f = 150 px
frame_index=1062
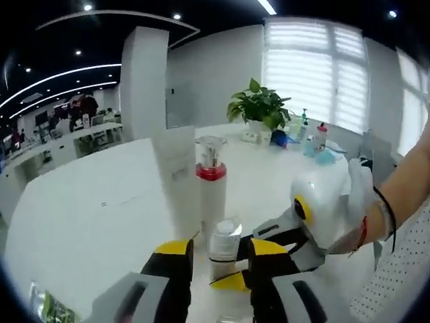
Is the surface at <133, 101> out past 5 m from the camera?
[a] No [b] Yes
[a] No
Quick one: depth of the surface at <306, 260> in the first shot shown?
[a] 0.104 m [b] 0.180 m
[a] 0.104 m
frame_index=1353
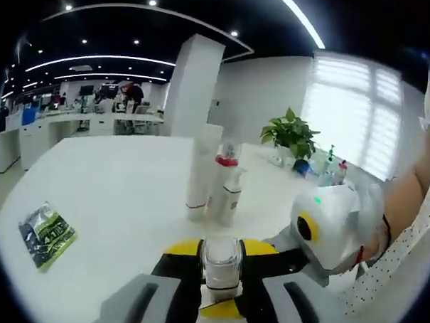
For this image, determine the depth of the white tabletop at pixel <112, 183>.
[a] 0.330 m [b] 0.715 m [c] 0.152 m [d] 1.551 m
[a] 0.330 m
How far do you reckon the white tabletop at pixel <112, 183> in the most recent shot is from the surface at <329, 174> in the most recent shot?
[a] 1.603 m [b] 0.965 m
[b] 0.965 m
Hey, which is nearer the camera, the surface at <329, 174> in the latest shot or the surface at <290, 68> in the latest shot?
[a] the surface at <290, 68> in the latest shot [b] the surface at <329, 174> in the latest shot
[b] the surface at <329, 174> in the latest shot
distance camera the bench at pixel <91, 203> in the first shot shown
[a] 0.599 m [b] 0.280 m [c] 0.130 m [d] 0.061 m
[b] 0.280 m
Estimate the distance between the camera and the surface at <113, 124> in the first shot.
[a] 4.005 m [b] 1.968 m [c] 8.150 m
[b] 1.968 m
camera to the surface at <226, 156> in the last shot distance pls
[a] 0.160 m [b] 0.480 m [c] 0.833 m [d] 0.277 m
[d] 0.277 m
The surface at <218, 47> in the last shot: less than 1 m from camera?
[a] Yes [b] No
[b] No
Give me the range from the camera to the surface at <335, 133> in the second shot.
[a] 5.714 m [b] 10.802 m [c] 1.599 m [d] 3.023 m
[c] 1.599 m
